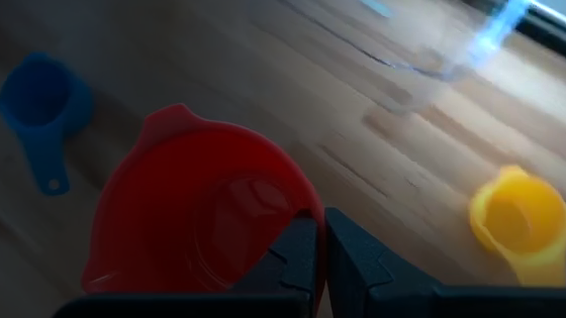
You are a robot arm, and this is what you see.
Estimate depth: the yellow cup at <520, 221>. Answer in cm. The yellow cup at <520, 221> is at a depth of 30.0 centimetres.
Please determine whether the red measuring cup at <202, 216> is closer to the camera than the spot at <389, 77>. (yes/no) Yes
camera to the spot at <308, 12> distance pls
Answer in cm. The depth of the spot at <308, 12> is 37.7 centimetres.
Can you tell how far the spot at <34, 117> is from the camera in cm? The camera is separated from the spot at <34, 117> by 35.9 centimetres.
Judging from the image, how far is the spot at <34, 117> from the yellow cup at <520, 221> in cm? The spot at <34, 117> and the yellow cup at <520, 221> are 50.6 centimetres apart.
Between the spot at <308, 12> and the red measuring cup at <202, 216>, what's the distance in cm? The red measuring cup at <202, 216> lies at a distance from the spot at <308, 12> of about 30.9 centimetres.
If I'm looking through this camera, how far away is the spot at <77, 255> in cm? The camera sees the spot at <77, 255> at a depth of 33.5 centimetres.
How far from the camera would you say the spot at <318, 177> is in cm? The range from the camera to the spot at <318, 177> is 33.4 centimetres.
